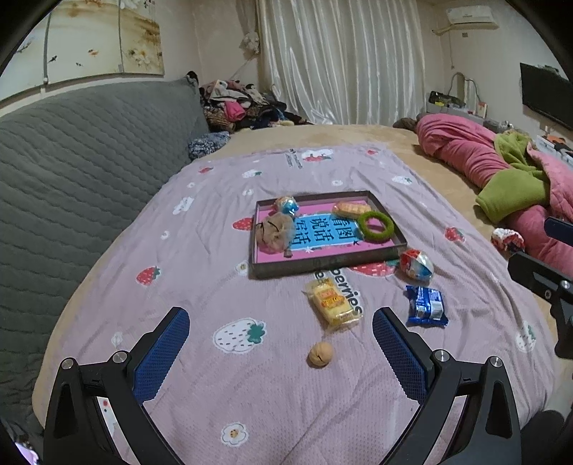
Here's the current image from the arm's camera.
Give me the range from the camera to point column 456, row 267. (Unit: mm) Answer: 346 millimeters
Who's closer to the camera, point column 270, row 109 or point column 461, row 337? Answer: point column 461, row 337
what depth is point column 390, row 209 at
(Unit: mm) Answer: 520 millimeters
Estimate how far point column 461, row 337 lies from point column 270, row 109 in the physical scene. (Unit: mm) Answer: 2067 millimeters
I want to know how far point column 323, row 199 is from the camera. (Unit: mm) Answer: 566 millimeters
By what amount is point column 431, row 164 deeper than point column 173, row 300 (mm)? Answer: 424 millimeters
